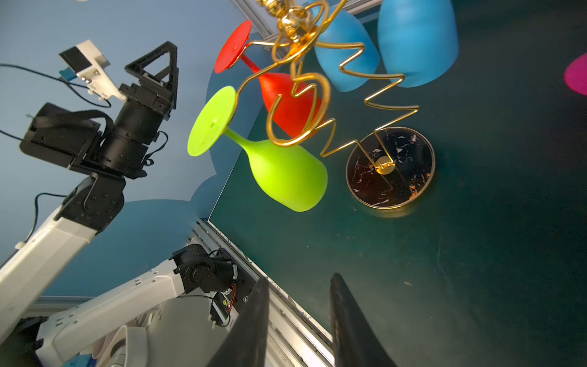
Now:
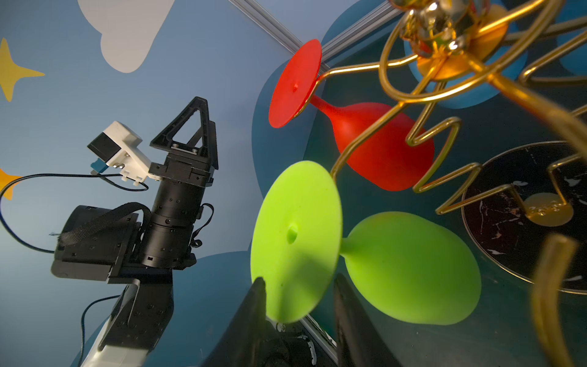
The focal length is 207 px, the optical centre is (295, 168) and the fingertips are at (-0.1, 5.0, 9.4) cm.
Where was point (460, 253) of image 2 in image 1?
[315, 166]
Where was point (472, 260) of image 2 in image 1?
[323, 173]
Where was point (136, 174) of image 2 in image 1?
[102, 91]
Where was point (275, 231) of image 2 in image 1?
[205, 125]
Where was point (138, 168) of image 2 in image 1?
[105, 86]
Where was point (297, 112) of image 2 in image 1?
[231, 64]
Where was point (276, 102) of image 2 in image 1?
[221, 57]
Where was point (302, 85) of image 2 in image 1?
[237, 47]
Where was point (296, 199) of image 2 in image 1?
[218, 106]
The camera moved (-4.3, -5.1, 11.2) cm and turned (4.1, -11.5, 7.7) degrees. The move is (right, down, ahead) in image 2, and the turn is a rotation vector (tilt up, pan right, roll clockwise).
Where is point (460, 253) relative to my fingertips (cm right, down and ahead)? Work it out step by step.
In image 1: (315, 166)
Lens distortion: small
Corrected for the turn = (315, 166) rotated by (-4.1, 11.5, -7.7) degrees = (359, 175)
Disparity in x = 359 − 460 = -101 px
Pixels from centre = 359 − 295 = 64 px
Depth = (focal length × move right − pixels from centre × move ahead) ÷ disparity = (207 × (-4.3) − 64 × 11.2) ÷ (-101) = (-890.1 − 716.8) ÷ (-101) = -1606.9 ÷ (-101) = 15.9 cm
Right of the camera ≈ 12.7 cm
Down from the camera ≈ 6.2 cm
Offset = (right, down, depth) − fingertips = (12.7, 6.2, 15.9) − (-0.1, 5.0, 9.4) = (12.8, 1.2, 6.5) cm
Between the fingers? no
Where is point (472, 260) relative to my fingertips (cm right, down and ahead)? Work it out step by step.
In image 1: (323, 173)
Lens distortion: small
Corrected for the turn = (323, 173) rotated by (-4.1, 11.5, -7.7) degrees = (369, 182)
Disparity in x = 369 − 472 = -103 px
Pixels from centre = 369 − 295 = 74 px
Depth = (focal length × move right − pixels from centre × move ahead) ÷ disparity = (207 × (-4.3) − 74 × 11.2) ÷ (-103) = (-890.1 − 828.8) ÷ (-103) = -1718.9 ÷ (-103) = 16.7 cm
Right of the camera ≈ 14.2 cm
Down from the camera ≈ 7.0 cm
Offset = (right, down, depth) − fingertips = (14.2, 7.0, 16.7) − (-0.1, 5.0, 9.4) = (14.3, 2.0, 7.3) cm
Between the fingers? no
